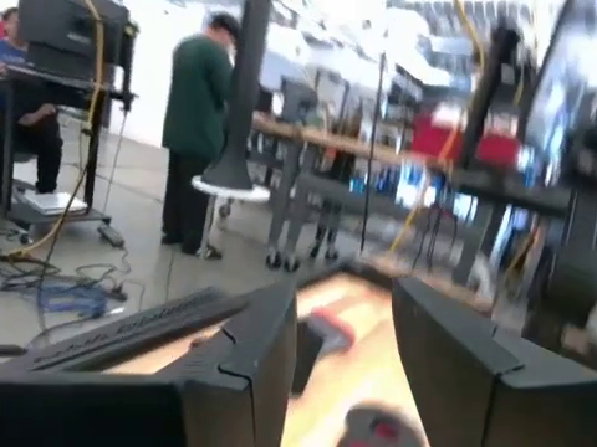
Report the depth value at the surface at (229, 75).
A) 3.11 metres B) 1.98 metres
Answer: B)
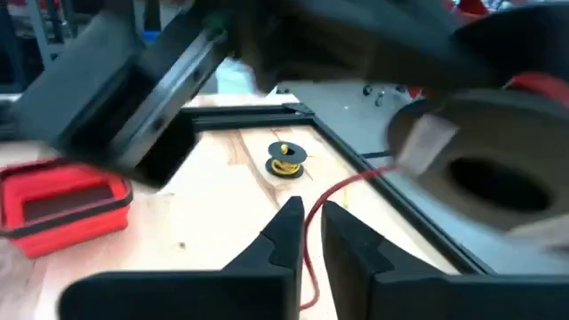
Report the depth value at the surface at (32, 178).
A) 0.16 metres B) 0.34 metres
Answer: B)
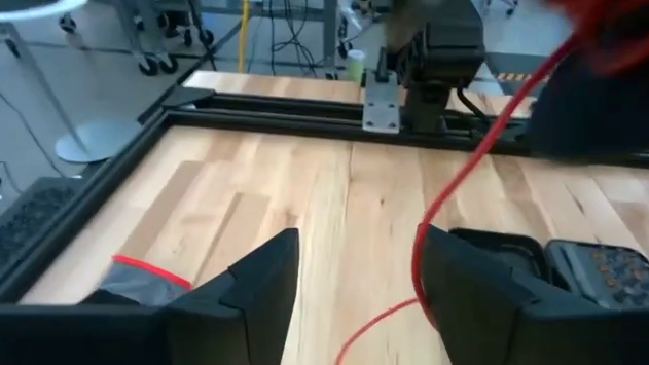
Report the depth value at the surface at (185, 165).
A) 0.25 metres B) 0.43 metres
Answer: B)
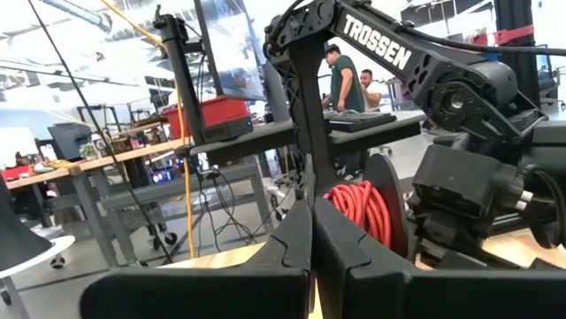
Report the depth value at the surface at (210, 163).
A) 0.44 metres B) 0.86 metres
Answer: B)
